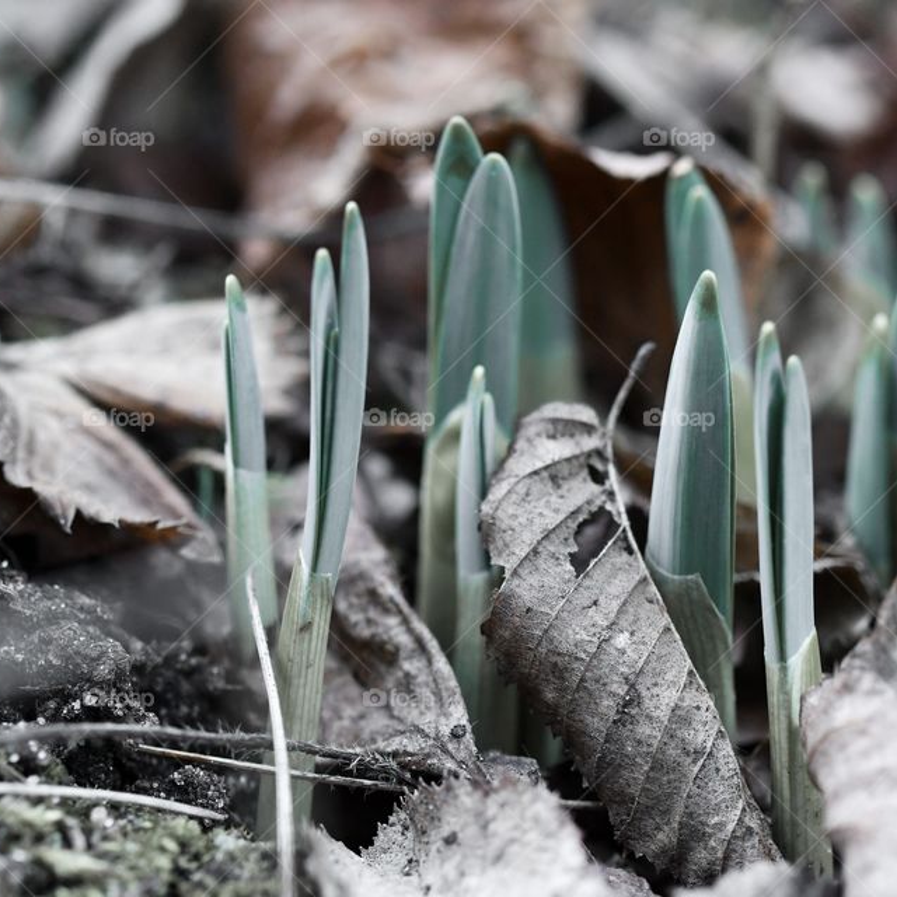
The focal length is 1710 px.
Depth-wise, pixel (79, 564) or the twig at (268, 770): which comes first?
Pretty sure it's the twig at (268, 770).
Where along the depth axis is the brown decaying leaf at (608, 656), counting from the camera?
Close to 22.5 centimeters.
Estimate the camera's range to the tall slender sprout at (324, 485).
Approximately 21.9 centimeters.
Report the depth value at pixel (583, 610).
It's about 22.8 centimeters away.
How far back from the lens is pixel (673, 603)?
About 22.9 centimeters from the camera.
